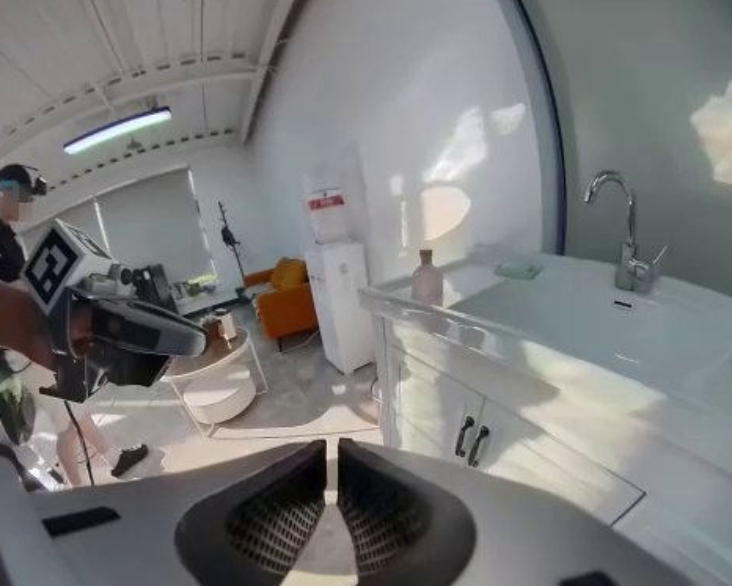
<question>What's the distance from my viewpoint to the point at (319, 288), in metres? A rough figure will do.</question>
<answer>roughly 1.5 m</answer>
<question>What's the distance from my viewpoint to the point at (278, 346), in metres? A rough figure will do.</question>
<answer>roughly 2.0 m</answer>
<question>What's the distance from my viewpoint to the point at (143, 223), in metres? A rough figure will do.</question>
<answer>roughly 2.9 m</answer>
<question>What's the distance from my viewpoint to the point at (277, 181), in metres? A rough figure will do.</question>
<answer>roughly 2.7 m</answer>
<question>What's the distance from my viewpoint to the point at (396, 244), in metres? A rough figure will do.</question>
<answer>roughly 1.2 m</answer>
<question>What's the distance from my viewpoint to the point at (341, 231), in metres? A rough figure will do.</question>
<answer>roughly 1.4 m</answer>
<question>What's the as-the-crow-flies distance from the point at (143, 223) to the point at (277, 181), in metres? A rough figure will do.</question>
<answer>roughly 2.5 m</answer>
